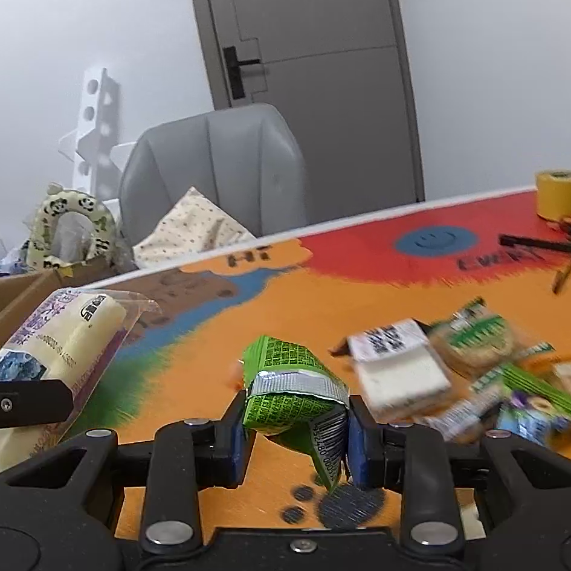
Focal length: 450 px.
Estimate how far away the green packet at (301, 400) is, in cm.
13.1
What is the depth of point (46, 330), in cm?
18.7
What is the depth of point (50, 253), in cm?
164.5
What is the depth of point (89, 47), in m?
1.59
